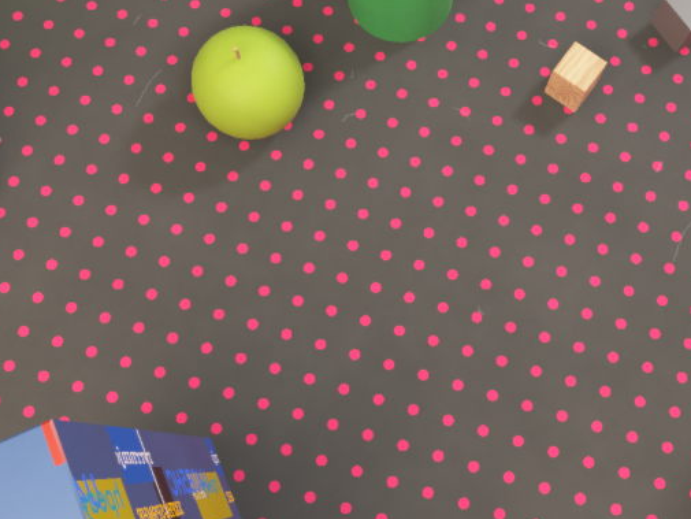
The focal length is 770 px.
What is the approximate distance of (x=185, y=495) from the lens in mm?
368

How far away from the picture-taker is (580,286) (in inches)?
19.06

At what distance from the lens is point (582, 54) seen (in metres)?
0.492

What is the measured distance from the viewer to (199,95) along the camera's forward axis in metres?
0.480

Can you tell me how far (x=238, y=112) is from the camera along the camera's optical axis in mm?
472

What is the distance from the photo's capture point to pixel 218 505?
420 millimetres

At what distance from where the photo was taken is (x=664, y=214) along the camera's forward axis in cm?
49.3

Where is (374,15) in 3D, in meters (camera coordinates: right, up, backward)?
(0.019, 0.160, -0.513)

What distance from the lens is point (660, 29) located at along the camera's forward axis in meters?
0.523

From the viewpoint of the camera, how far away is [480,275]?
49.0cm
